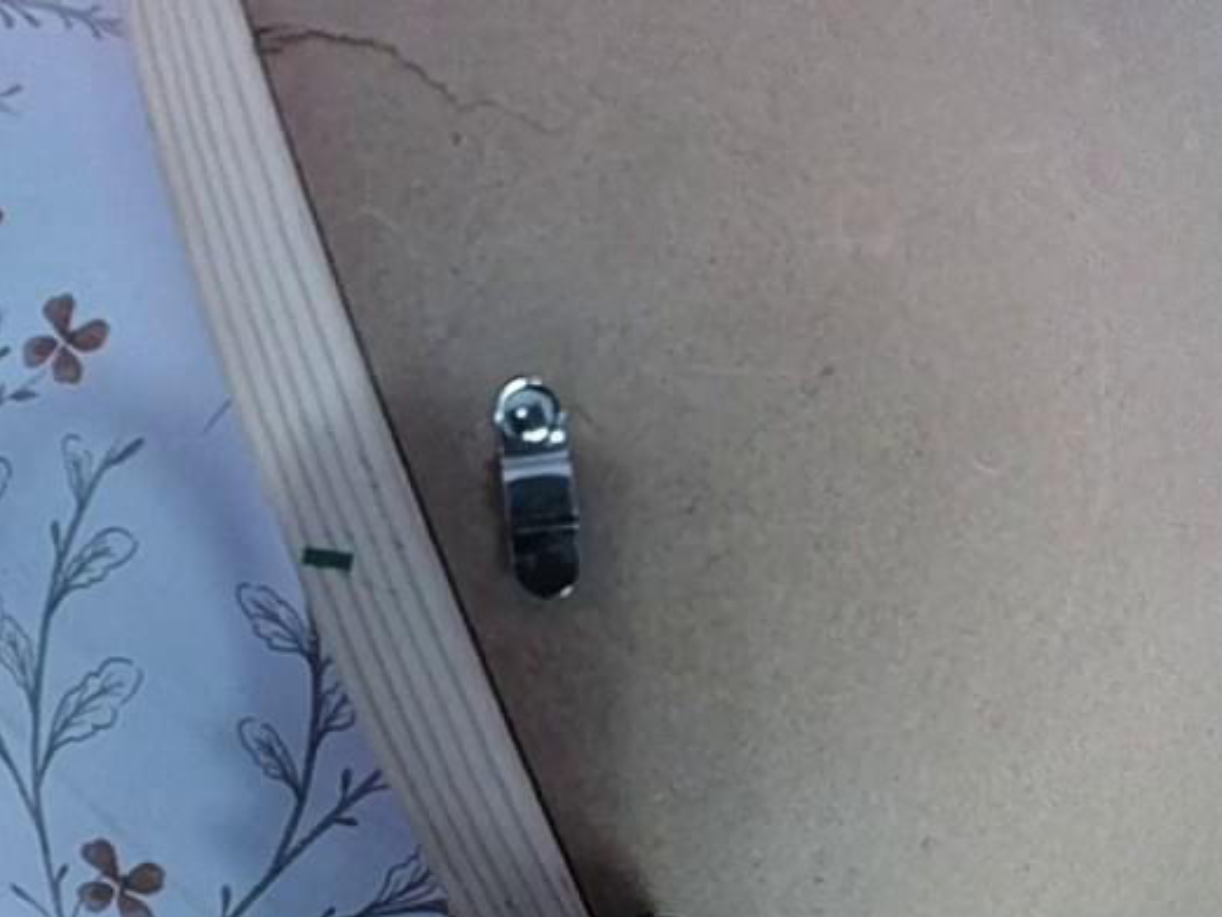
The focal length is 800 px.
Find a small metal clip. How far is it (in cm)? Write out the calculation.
Location: (538, 474)
Edges: (525, 377), (551, 596)
Apparent span = sqrt((551 - 525)^2 + (596 - 377)^2) = 221 px
True span: about 2.6 cm
Depth = focal length * true span / apparent span = 800 * 2.6 / 221 = 9.4 cm
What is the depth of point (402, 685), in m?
0.081
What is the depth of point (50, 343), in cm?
9.0
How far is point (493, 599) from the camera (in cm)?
9.5
